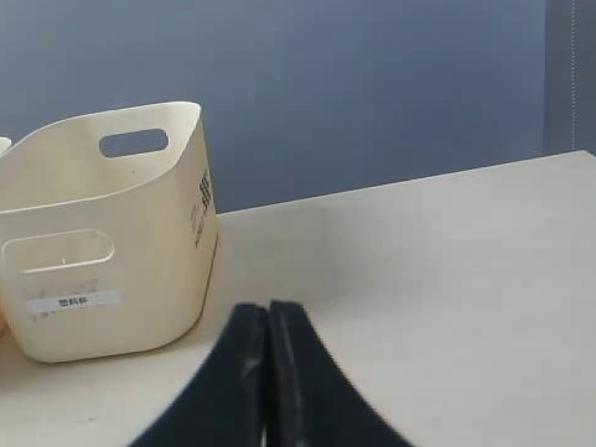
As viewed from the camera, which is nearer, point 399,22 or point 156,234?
point 156,234

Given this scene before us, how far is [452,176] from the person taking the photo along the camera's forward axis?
0.702m

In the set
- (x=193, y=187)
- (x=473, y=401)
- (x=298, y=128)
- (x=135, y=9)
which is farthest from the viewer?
(x=298, y=128)

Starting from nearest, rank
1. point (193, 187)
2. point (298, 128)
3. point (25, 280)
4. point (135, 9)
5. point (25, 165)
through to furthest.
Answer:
point (25, 280)
point (193, 187)
point (25, 165)
point (135, 9)
point (298, 128)

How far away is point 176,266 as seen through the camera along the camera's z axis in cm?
47.5

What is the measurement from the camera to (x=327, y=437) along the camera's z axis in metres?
0.075

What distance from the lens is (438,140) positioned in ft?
3.221

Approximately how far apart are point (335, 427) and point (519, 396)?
1.175 feet

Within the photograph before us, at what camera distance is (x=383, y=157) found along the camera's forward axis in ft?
3.233

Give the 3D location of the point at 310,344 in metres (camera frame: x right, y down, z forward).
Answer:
(0.002, 0.019, 0.100)

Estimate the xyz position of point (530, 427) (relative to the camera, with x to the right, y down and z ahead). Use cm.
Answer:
(13.6, 11.9, 37.6)

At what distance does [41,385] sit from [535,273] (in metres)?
0.402

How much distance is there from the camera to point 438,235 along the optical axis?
1.932ft

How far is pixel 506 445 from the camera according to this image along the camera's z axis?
0.368m

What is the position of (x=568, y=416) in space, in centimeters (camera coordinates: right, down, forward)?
(15.9, 11.3, 38.0)

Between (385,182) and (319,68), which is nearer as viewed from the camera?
(319,68)

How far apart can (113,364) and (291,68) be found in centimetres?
56.3

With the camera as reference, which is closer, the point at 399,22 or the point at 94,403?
the point at 94,403

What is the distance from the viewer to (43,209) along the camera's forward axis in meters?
0.414

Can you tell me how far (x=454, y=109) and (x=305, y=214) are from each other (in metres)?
0.411

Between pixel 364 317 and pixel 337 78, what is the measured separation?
522mm

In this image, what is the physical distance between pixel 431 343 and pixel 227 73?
1.914 ft

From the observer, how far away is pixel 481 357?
1.424 feet
